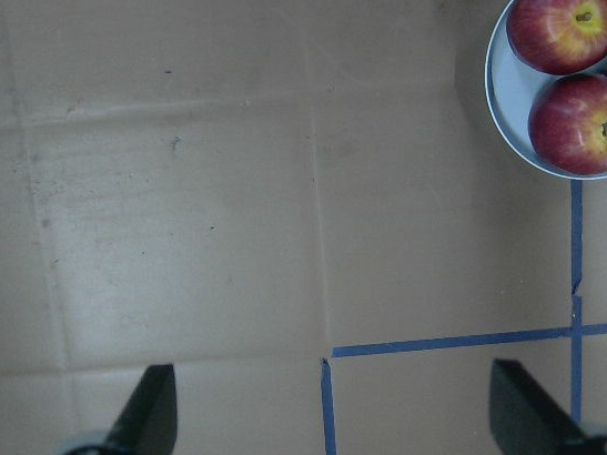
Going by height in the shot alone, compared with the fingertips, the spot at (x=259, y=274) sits higher.
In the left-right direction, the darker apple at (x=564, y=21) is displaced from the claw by 18.1 centimetres to the right.
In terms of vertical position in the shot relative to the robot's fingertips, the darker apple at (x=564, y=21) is further up.
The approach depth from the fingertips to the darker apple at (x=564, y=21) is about 22.7 centimetres.
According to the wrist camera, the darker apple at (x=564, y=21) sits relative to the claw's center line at 15.6 centimetres up.
